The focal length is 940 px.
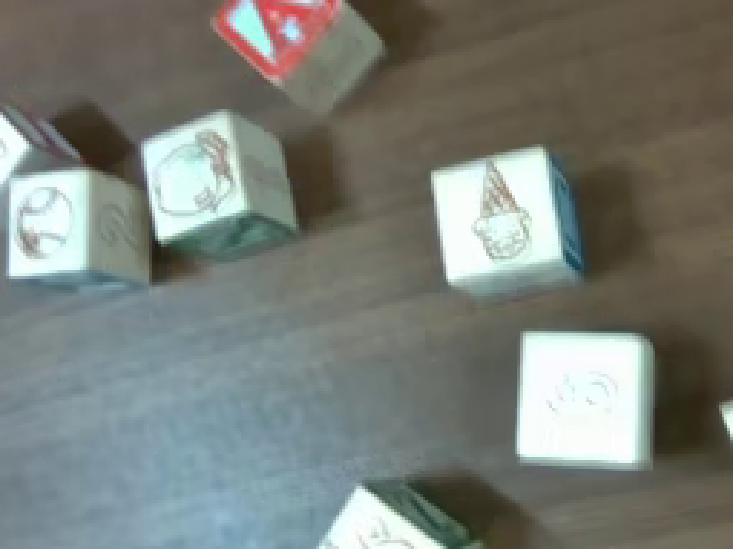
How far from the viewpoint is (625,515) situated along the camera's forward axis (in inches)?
9.29

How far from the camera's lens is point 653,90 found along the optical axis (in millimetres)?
252

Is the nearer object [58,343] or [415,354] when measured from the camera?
[415,354]

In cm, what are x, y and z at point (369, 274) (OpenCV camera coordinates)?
(0.2, 0.0, 27.7)

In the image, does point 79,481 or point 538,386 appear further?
point 79,481

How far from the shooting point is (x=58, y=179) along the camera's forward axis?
11.39 inches

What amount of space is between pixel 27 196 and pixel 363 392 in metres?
0.115

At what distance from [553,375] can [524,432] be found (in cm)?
1.6

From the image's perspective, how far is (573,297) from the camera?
0.251 m

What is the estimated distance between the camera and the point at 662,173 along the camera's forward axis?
24.7 centimetres

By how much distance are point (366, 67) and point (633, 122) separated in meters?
0.083

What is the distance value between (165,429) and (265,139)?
94mm

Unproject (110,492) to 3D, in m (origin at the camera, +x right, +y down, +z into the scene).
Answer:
(-0.078, 0.068, 0.301)

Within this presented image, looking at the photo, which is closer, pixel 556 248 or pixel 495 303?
pixel 556 248

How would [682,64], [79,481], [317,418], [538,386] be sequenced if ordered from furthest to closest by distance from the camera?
[79,481], [317,418], [682,64], [538,386]

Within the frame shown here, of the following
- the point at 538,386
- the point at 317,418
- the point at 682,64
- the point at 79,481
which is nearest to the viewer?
the point at 538,386

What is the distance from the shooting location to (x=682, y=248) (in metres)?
0.241

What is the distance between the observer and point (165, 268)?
30.6 centimetres

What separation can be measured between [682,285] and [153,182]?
0.490 ft

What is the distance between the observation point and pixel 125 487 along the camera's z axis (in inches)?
11.78

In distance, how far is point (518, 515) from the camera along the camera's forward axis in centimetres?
24.7

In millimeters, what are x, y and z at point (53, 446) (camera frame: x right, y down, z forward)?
(-98, 56, 312)

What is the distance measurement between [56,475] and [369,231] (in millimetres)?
129
